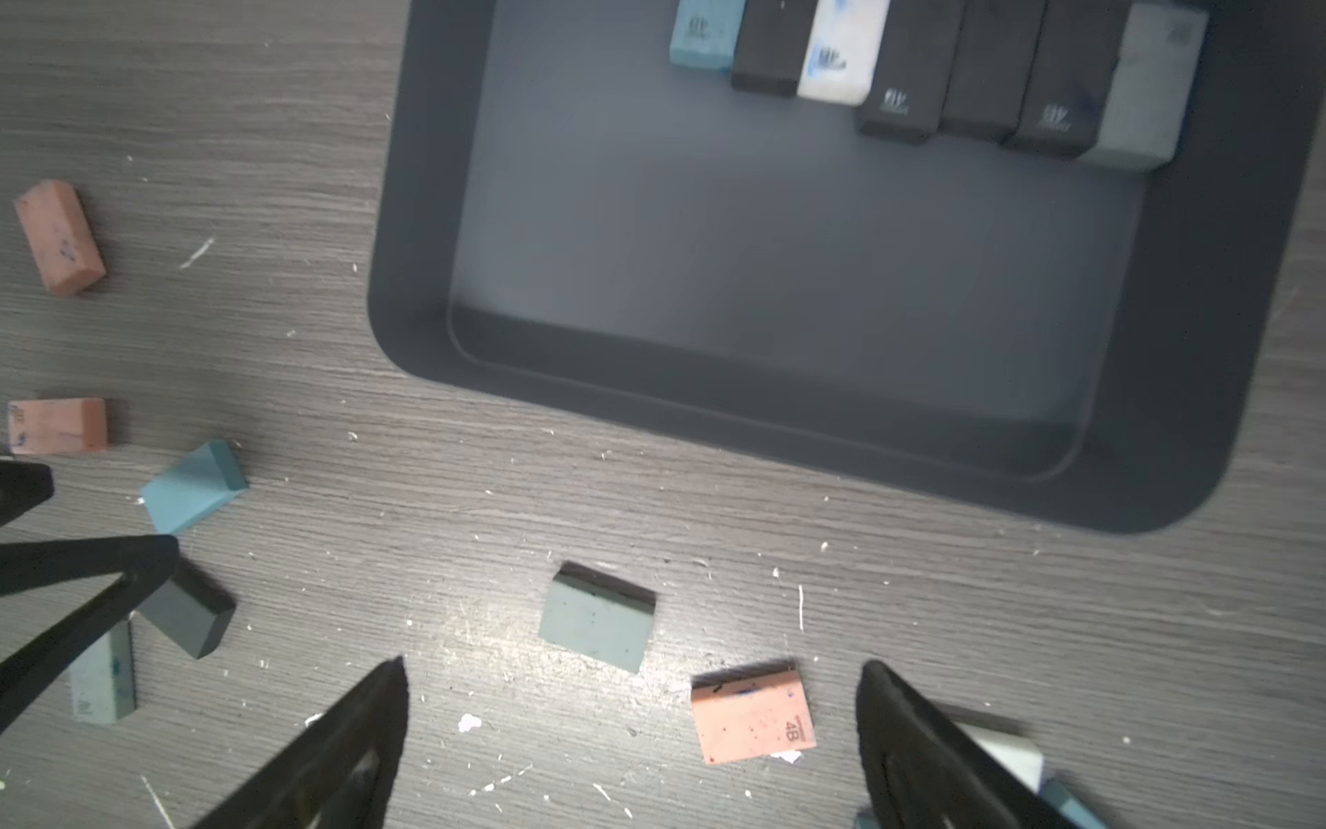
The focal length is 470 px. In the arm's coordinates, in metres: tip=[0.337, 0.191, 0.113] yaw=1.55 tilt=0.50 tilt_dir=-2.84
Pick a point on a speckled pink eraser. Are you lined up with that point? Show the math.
Speckled pink eraser: pixel (753, 713)
Spot straight below the gripper: (685, 551)
Error right in the picture ~ 0.027 m
Error up in the picture ~ -0.056 m
Picture right, in the arm's axes = (cos(yaw), sin(yaw)) = (cos(1.55), sin(1.55)) = (0.021, 1.000)
Picture up, in the arm's axes = (-sin(yaw), cos(yaw)) = (-1.000, 0.021)
Move = error right * picture right + error up * picture up = 0.027 * (0.021, 1.000) + (-0.056) * (-1.000, 0.021) = (0.057, 0.026) m
New position = tip + move = (0.337, 0.191) + (0.057, 0.026) = (0.394, 0.217) m
Length of the move = sqrt(0.057**2 + 0.026**2) = 0.063 m
Lined up (within 0.02 m)? 0.063 >= 0.02, so no
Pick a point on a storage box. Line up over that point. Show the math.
Storage box: pixel (1148, 474)
Spot straight below the gripper: (685, 551)
Error right in the picture ~ 0.148 m
Error up in the picture ~ 0.034 m
Picture right, in the arm's axes = (cos(yaw), sin(yaw)) = (cos(1.55), sin(1.55)) = (0.021, 1.000)
Picture up, in the arm's axes = (-sin(yaw), cos(yaw)) = (-1.000, 0.021)
Move = error right * picture right + error up * picture up = 0.148 * (0.021, 1.000) + 0.034 * (-1.000, 0.021) = (-0.031, 0.149) m
New position = tip + move = (0.337, 0.191) + (-0.031, 0.149) = (0.306, 0.340) m
Length of the move = sqrt((-0.031)**2 + 0.149**2) = 0.152 m
Lined up to begin with (within 0.02 m)? 0.152 >= 0.02, so no
